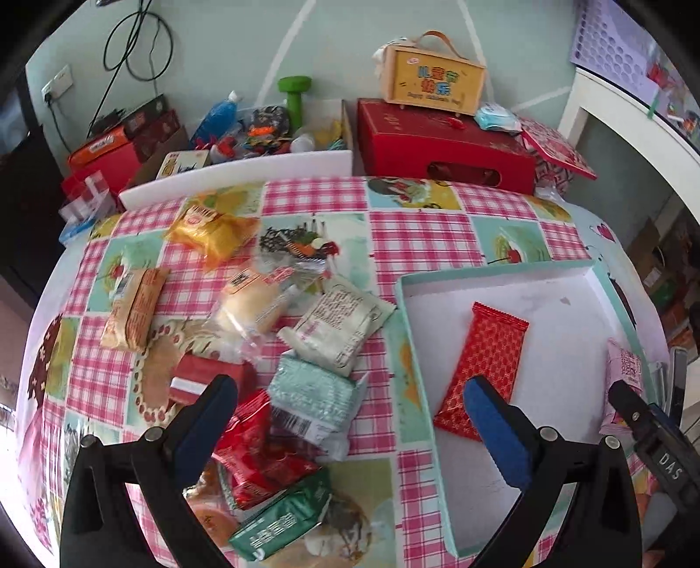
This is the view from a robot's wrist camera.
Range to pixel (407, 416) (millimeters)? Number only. 189
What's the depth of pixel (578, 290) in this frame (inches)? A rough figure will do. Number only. 10
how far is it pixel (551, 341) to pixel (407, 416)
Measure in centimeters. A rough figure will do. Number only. 17
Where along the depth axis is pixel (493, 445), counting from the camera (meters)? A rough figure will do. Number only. 0.08
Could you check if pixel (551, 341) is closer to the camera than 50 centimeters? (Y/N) Y
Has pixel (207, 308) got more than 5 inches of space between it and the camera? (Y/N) Y
